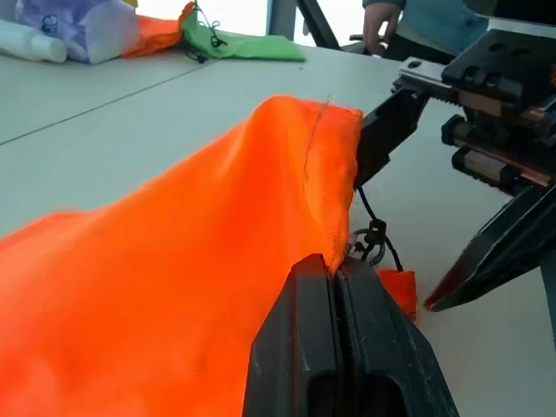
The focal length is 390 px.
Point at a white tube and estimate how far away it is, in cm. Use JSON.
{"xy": [19, 41], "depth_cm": 45.1}
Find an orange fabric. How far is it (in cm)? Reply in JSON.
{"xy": [160, 34], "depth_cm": 53.7}
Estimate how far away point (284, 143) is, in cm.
13.0
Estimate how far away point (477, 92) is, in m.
0.137
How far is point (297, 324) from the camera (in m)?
0.068
